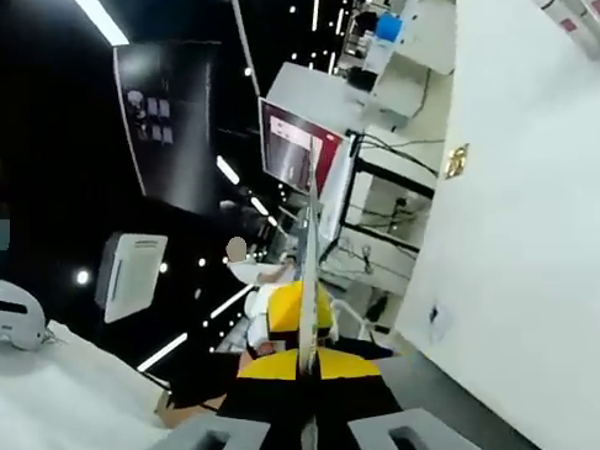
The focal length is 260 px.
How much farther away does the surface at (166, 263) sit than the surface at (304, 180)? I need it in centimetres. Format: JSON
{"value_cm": 261}

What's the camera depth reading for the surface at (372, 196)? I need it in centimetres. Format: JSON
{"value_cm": 225}

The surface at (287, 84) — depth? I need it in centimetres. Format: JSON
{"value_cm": 436}

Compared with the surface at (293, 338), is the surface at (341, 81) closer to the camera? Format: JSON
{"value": false}

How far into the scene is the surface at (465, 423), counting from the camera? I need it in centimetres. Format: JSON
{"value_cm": 16}

